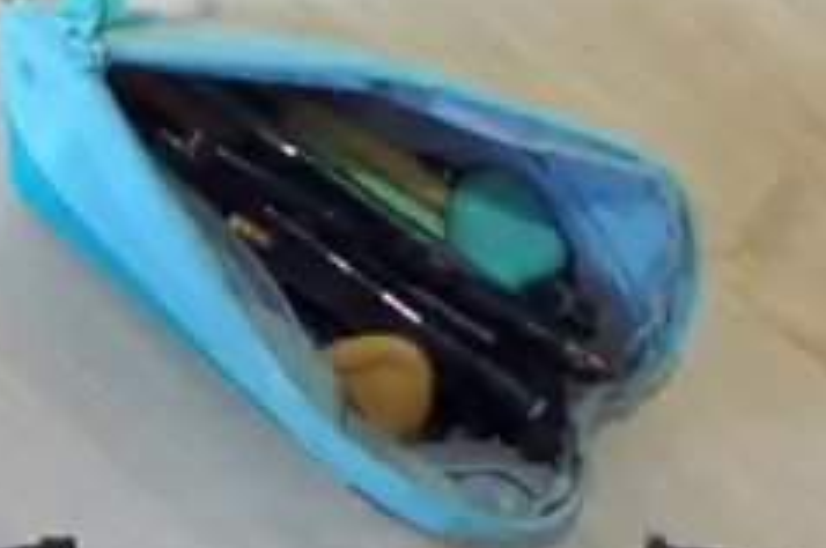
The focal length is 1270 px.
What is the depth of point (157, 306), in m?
0.429
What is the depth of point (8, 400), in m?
0.433
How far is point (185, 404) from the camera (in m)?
0.431
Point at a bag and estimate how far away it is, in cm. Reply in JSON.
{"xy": [459, 487], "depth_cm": 35.7}
